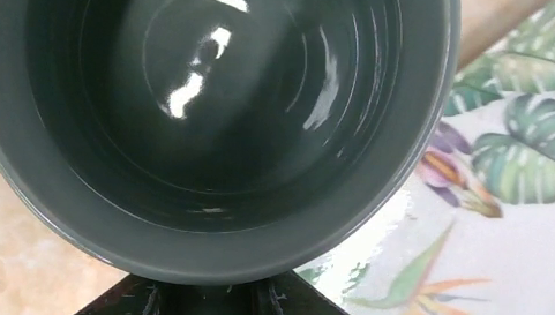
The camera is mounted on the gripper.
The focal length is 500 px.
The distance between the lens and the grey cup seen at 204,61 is 13.0 centimetres.
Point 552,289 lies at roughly 26.3 centimetres from the camera.
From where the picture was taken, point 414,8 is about 9.6 centimetres away.
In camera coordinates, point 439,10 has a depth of 9.1 centimetres.
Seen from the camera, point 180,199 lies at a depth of 12.2 centimetres.
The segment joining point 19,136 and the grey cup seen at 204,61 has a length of 5.4 centimetres.
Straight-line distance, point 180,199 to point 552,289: 22.3 centimetres.
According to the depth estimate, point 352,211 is 9.5 centimetres from the camera.
